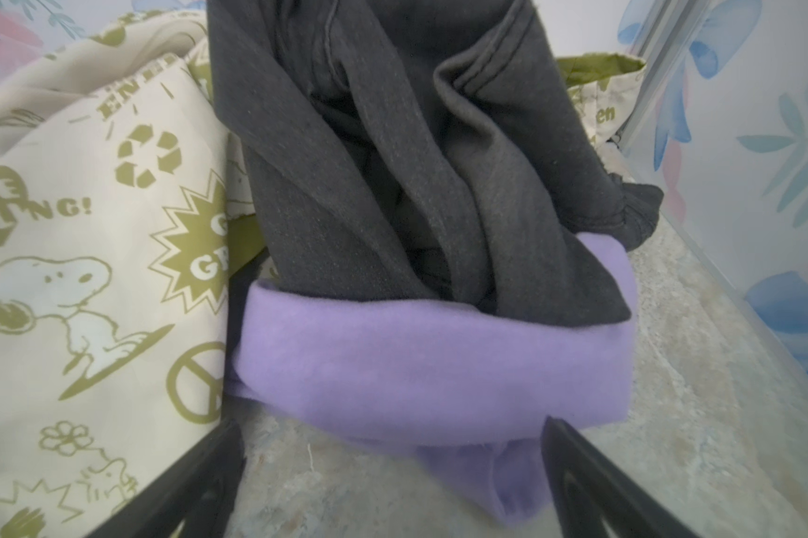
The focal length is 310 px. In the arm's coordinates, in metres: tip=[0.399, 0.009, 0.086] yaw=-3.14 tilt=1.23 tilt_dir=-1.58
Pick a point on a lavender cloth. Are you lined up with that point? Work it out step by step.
Lavender cloth: at (430, 360)
Where the gripper would land if lowered straight down: (385, 488)
Offset right in the image ≈ 0.016 m
Offset up in the image ≈ 0.030 m
Image right, in the arm's axes = (cos(yaw), sin(yaw)) = (cos(-3.14), sin(-3.14)) = (-1.000, -0.002)
Image up, in the arm's axes = (-sin(yaw), cos(yaw)) = (0.002, -1.000)
Move = offset right × image right + offset up × image up = 0.016 × (-1.000, -0.002) + 0.030 × (0.002, -1.000) = (-0.016, -0.030) m
New position = tip + move = (0.399, 0.009) + (-0.016, -0.030) = (0.383, -0.021) m
Distance to move = √((-0.016)² + (-0.030)²) = 0.034 m
Lined up (within 0.02 m)? 0.034 ≥ 0.02, so no
